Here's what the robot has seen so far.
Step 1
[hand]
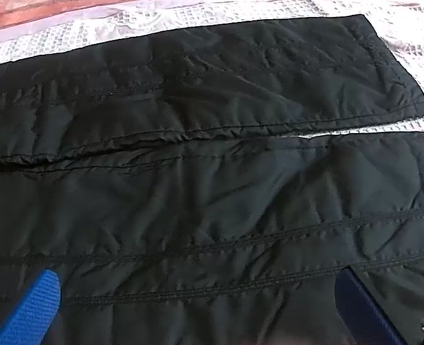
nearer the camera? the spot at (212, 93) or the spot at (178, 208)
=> spot at (178, 208)
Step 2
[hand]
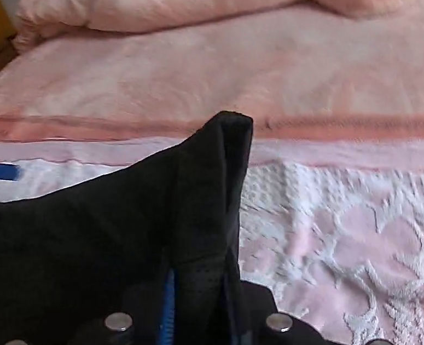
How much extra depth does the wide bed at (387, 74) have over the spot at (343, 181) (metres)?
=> 0.119
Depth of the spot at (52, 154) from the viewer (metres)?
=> 0.520
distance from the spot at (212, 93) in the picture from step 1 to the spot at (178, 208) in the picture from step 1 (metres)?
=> 0.129
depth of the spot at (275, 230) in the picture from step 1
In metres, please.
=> 0.253
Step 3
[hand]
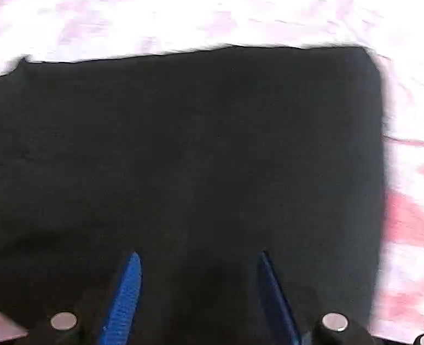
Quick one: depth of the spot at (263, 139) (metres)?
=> 0.233
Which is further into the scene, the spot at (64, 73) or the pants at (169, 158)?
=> spot at (64, 73)
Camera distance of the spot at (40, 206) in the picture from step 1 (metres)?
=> 0.275
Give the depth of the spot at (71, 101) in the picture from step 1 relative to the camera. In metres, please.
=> 0.341
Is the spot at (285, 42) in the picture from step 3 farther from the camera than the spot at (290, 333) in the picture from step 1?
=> Yes.
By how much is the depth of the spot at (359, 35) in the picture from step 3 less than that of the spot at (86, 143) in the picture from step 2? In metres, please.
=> 0.199
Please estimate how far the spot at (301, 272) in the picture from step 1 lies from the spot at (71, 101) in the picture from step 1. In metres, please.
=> 0.285
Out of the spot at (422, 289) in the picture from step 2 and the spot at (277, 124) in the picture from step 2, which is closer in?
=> spot at (422, 289) in the picture from step 2
